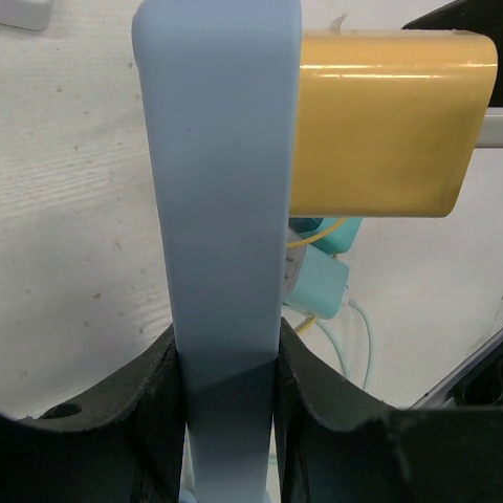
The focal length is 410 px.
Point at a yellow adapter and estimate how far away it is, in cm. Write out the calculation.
Position in the image: (394, 102)
Opposite edges: (391, 214), (396, 31)
Span in pixels = √((396 − 391)² + (214 − 31)²) = 183 px
Real span ≈ 4.1 cm
Distance from the camera = focal length × real span ÷ span in pixels = 410 × 4.1 ÷ 183 = 9.2 cm
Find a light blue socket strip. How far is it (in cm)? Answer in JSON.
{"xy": [218, 60], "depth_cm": 6.5}
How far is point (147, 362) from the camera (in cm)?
10.0
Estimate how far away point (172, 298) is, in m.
0.093
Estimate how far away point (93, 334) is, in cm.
21.8
